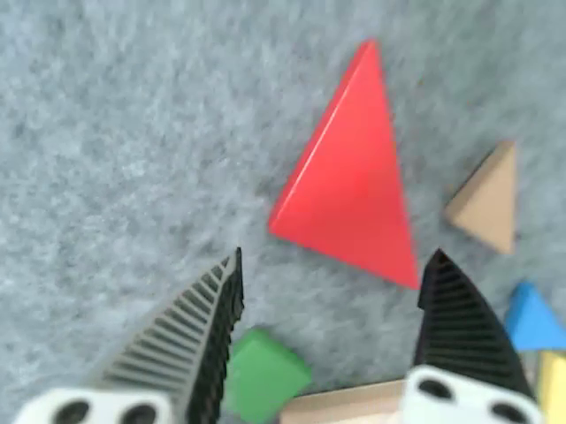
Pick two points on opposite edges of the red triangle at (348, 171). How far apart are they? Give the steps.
Physical size ≈ 4.4 cm
Edge pixels: (287, 182), (398, 163)
Size in the image = √((398 - 287)² + (182 - 163)²) = 113 px
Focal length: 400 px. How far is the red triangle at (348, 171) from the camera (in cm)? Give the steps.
Distance = focal length · physical size / size in the image = 400 · 4.4 / 113 = 15.6 cm
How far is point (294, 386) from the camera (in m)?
0.179
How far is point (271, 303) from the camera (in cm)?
16.8
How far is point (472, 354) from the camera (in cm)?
8.4
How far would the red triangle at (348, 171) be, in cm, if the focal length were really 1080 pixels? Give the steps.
Distance = focal length · physical size / size in the image = 1080 · 4.4 / 113 = 42.1 cm
